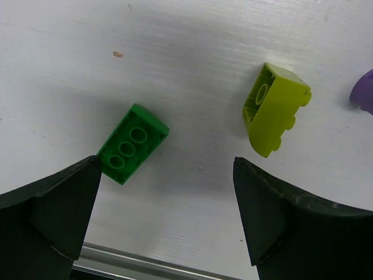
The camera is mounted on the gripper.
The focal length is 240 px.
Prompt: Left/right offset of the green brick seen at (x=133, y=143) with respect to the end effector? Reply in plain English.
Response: Close to 2.5 cm to the left.

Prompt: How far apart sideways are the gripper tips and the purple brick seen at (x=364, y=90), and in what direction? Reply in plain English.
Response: 11.6 cm to the right, roughly.

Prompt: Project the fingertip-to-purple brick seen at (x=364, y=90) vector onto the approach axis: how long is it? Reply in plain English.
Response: 2.7 cm ahead.

